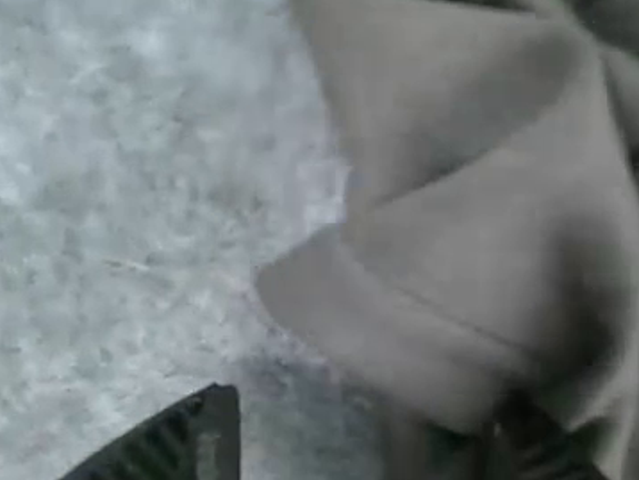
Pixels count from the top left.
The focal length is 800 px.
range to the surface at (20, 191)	4.4 inches
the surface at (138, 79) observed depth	4.2 inches
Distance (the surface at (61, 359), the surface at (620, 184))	3.3 inches
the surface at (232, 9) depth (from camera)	4.1 inches
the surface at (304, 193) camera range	4.4 inches
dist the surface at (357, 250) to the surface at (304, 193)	0.4 inches
